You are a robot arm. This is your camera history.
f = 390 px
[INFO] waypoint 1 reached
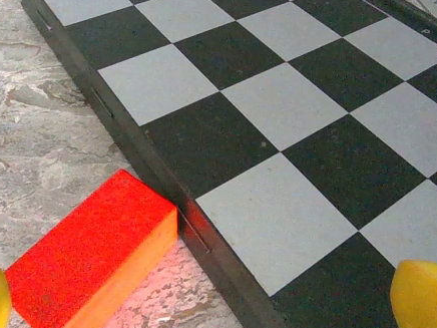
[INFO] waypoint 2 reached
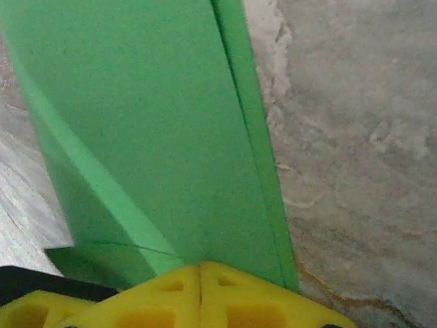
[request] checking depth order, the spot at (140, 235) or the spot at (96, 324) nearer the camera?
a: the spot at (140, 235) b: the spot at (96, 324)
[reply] b
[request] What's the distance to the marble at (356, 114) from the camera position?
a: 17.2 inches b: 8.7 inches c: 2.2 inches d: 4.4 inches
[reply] c
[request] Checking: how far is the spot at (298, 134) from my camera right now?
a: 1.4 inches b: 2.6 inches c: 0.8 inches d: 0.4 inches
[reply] b
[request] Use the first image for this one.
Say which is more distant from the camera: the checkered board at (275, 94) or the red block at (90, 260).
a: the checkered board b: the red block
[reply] a
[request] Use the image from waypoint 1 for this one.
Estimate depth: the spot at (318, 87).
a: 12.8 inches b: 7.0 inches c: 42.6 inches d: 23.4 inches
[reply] b
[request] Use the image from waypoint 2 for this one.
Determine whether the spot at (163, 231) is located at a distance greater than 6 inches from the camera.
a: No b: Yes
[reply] a
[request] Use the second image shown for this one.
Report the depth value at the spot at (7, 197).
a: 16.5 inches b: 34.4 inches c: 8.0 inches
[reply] c
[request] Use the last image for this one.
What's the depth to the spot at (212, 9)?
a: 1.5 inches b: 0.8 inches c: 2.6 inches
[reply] c
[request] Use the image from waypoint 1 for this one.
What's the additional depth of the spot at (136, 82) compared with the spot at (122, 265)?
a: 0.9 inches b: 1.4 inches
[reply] b
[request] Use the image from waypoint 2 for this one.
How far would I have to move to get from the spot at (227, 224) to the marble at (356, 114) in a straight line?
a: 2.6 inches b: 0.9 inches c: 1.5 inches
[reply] c
